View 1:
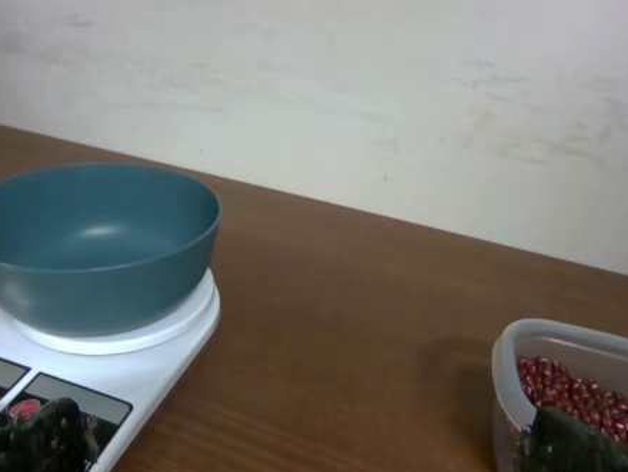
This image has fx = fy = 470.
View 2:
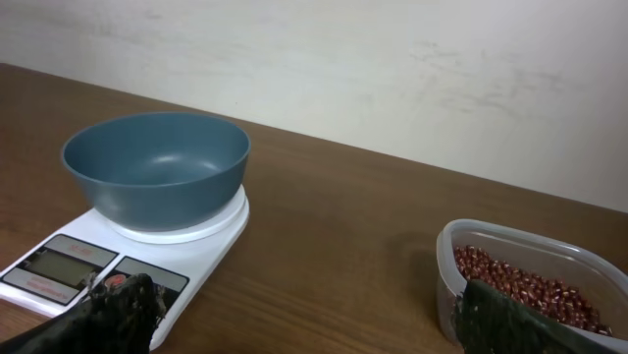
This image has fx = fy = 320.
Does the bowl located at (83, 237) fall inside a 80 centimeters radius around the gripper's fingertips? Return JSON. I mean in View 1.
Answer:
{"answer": true}
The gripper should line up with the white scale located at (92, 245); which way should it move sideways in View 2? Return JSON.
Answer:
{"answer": "left"}
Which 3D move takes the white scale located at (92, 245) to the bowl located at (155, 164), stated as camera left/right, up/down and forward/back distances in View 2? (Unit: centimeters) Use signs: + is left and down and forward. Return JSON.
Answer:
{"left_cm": -1.7, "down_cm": -7.9, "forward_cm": 8.7}
